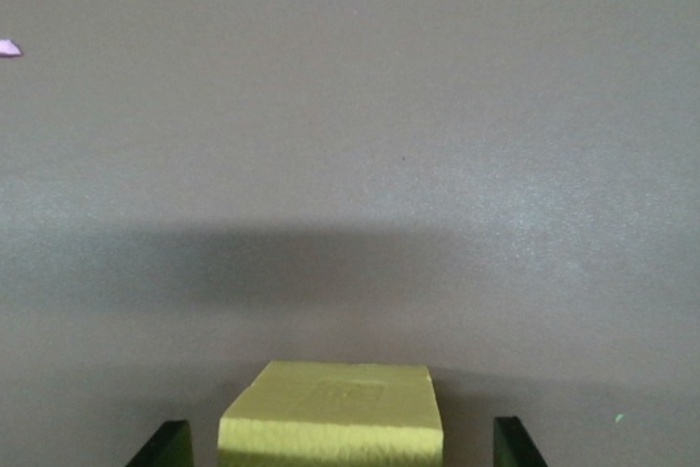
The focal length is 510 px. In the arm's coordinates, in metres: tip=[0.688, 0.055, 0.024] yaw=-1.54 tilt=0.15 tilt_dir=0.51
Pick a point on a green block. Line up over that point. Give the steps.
Green block: pixel (331, 447)
Spot straight below the gripper: (343, 425)
Gap right in the image ≈ 0.001 m
Gap up in the image ≈ 0.006 m (measured in the arm's xy plane; from this camera angle, the point appears below the landing spot)
Image right, in the arm's axes = (cos(yaw), sin(yaw)) = (cos(-1.54), sin(-1.54)) = (0.031, -1.000)
Image up, in the arm's axes = (-sin(yaw), cos(yaw)) = (1.000, 0.031)
Move = gap right · image right + gap up · image up = 0.001 · (0.031, -1.000) + 0.006 · (1.000, 0.031) = (0.006, -0.001) m
Target = tip + move = (0.688, 0.055) + (0.006, -0.001) = (0.694, 0.054) m
Distance to move = √(0.006² + (-0.001)²) = 0.006 m
Lined up before moving (within 0.02 m)? 0.006 < 0.02, so yes
